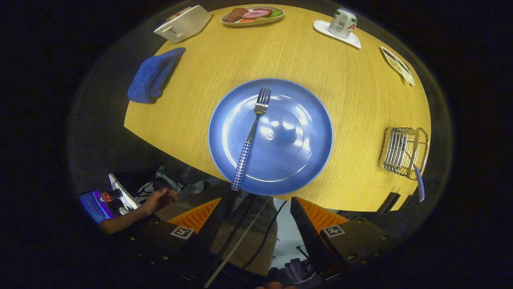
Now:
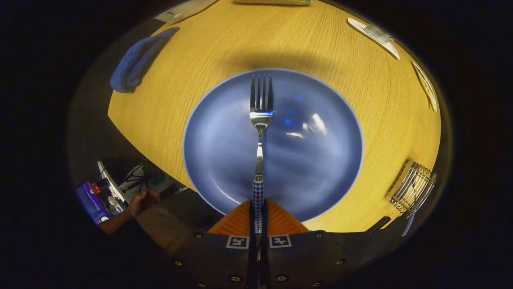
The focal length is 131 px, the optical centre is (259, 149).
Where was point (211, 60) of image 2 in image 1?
[219, 77]
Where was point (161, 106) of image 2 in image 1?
[183, 111]
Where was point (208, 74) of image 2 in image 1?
[219, 85]
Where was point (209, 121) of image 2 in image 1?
[224, 113]
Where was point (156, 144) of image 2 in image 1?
[178, 141]
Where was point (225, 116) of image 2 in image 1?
[235, 109]
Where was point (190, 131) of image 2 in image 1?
[212, 121]
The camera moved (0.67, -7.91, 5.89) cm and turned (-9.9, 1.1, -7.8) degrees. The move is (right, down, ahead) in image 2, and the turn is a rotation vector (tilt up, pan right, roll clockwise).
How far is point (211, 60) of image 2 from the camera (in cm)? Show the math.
In image 1: (219, 77)
Lens distortion: too large to triangulate
Depth by eye ~ 13.2 cm
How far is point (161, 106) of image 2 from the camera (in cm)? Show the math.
In image 1: (183, 111)
Lens distortion: too large to triangulate
Depth by eye ~ 16.3 cm
